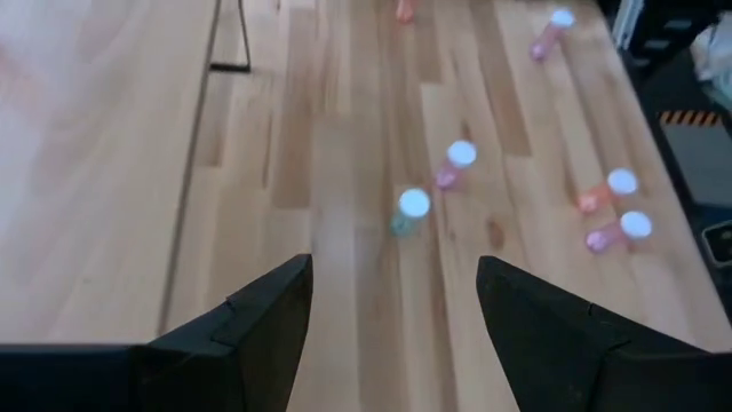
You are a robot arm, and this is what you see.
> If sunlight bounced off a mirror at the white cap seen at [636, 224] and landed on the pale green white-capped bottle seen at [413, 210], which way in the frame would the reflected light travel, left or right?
left
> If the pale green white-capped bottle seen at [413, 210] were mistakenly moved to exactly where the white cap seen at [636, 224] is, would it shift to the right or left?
right
